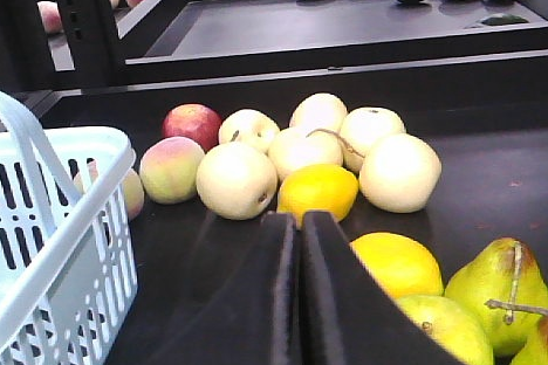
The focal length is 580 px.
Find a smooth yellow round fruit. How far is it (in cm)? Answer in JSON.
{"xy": [317, 186], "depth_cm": 57.5}
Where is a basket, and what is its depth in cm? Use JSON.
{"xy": [29, 283], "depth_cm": 32.0}
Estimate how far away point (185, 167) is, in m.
0.655
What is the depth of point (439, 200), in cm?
62.0
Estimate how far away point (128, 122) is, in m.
0.856
